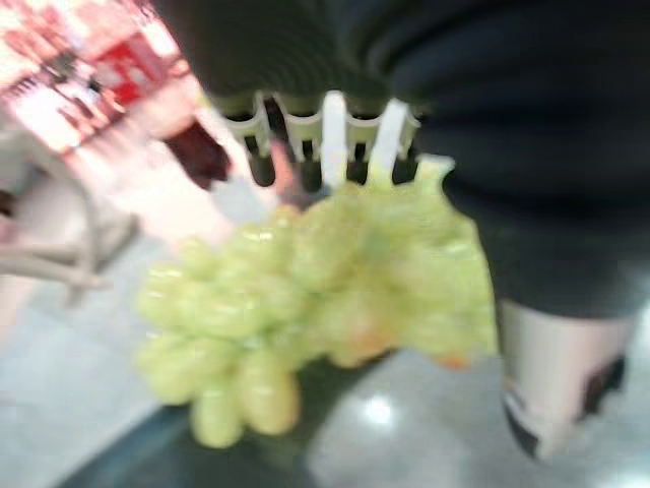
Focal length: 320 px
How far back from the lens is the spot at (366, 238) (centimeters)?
about 14 cm

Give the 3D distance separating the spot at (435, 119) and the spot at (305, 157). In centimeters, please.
about 11 cm

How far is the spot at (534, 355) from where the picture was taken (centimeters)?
about 6 cm

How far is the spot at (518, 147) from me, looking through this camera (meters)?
about 0.04 m

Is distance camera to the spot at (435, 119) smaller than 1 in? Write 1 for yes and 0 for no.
0

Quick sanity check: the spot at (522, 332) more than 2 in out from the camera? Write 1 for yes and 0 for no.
1

